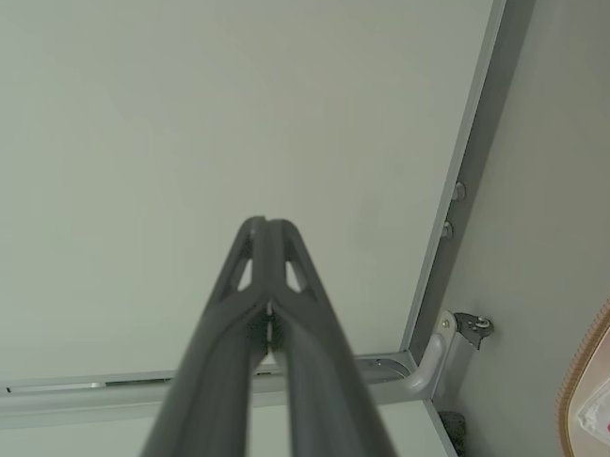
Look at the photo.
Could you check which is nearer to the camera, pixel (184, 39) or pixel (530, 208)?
pixel (184, 39)

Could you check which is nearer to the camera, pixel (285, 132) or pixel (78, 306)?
pixel (285, 132)

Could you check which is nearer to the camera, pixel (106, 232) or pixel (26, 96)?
pixel (26, 96)

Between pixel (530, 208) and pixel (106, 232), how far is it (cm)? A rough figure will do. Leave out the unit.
67

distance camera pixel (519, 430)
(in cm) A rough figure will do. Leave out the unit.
80

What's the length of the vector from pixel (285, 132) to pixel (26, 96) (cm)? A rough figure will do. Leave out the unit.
38

